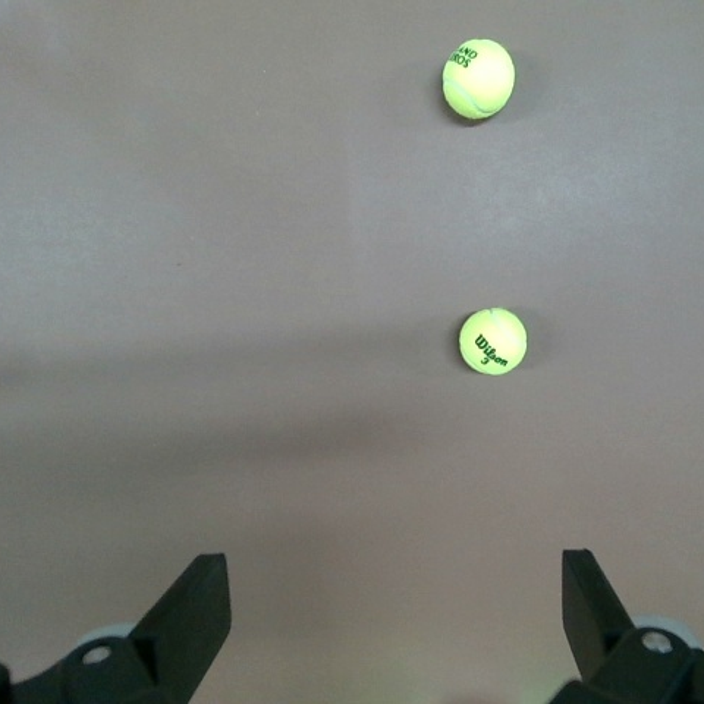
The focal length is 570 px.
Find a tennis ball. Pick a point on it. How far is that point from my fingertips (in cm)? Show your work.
Where the fingertips would meet: pixel (395, 560), depth ≈ 16.4 cm
Tennis ball: pixel (480, 69), depth ≈ 50.7 cm
Ahead = object depth - fingertip depth = 50.7 - 16.4 = 34.3 cm
Right of the fingertips ≈ 5.3 cm
Down from the fingertips ≈ -31.6 cm
Distance = sqrt(ahead^2 + right^2 + down^2) = sqrt(34.3^2 + 5.3^2 + (-31.6)^2) = 46.9 cm
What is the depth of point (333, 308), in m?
0.61
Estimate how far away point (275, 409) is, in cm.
63.4
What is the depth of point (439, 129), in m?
0.58
